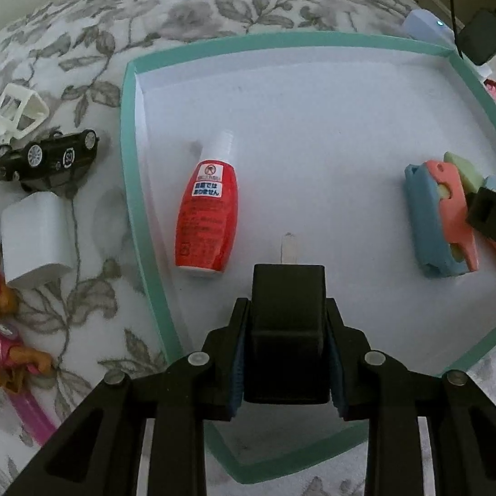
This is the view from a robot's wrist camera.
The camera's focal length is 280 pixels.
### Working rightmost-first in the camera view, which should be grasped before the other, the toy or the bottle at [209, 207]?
The bottle.

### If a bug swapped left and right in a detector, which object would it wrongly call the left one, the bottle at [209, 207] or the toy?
The bottle.

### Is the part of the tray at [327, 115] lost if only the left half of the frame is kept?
Yes.

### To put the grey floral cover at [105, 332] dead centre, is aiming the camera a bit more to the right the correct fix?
No.

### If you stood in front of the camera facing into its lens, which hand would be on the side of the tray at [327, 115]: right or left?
Left.

